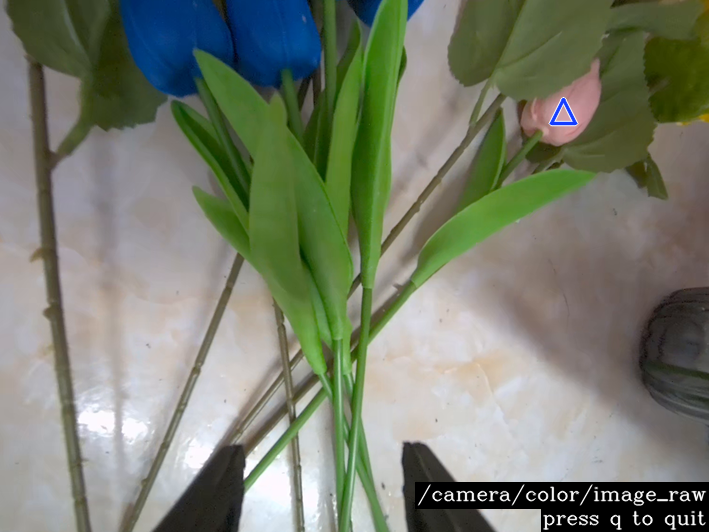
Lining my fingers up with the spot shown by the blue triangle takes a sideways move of 14 centimeters right.
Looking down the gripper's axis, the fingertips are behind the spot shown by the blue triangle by 14 centimeters.
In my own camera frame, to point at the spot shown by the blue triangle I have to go up.
